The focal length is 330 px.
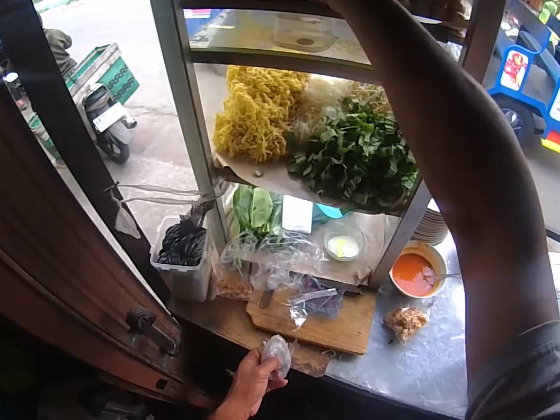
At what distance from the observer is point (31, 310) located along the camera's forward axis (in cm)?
18.1

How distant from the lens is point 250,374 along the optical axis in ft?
1.579

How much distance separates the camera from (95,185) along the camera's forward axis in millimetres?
426

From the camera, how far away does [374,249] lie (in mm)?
774

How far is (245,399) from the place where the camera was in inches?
17.72

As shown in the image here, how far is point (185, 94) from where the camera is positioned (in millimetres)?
426

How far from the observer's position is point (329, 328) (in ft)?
2.187

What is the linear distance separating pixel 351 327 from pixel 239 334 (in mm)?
244

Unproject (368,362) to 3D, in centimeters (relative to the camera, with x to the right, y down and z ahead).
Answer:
(19.9, 33.0, 64.2)

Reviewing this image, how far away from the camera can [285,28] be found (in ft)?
1.398

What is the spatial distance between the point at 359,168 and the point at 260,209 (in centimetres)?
32.0

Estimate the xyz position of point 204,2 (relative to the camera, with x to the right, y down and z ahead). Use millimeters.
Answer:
(-90, -266, 348)

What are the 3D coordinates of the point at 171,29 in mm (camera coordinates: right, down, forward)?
(-131, -228, 348)

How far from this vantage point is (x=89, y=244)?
1.215 feet
